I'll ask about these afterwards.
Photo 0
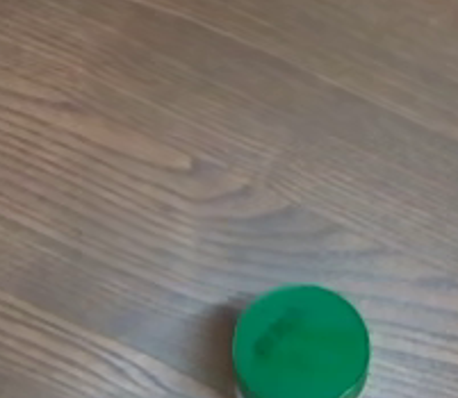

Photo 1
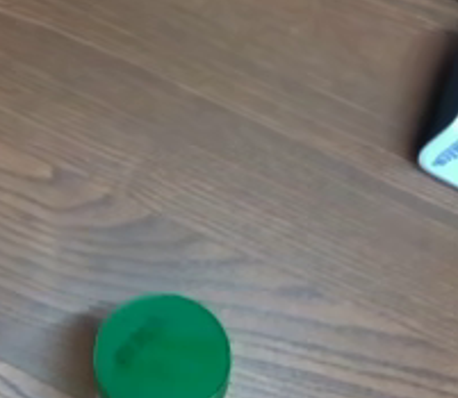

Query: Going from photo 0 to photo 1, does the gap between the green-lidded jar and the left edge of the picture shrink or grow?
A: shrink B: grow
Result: A
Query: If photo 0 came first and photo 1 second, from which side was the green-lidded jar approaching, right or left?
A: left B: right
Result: B
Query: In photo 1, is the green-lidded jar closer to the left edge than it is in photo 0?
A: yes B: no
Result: A
